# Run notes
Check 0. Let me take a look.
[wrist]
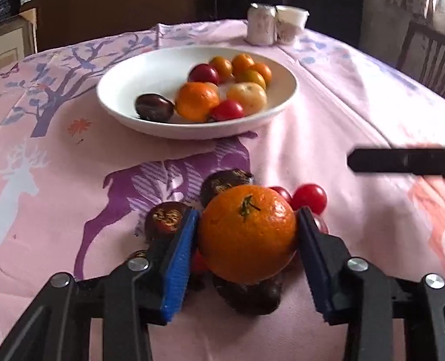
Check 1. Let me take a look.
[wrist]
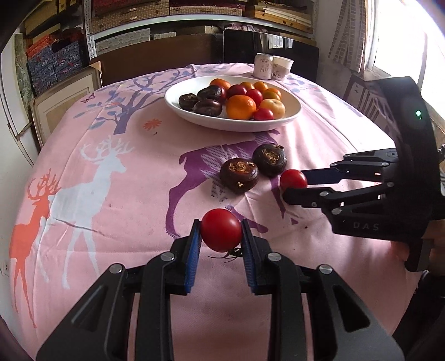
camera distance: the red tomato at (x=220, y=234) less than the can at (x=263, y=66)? yes
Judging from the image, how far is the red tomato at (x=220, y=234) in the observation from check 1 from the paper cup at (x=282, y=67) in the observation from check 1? I'd say 58.5cm.
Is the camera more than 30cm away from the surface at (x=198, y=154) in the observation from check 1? no
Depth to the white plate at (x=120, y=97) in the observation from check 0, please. It's 31.2cm away.
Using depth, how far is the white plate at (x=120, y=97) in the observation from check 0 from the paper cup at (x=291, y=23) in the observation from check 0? Around 41.1cm.
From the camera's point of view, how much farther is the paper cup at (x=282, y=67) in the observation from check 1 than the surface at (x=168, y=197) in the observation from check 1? Depth difference is 27.6cm.
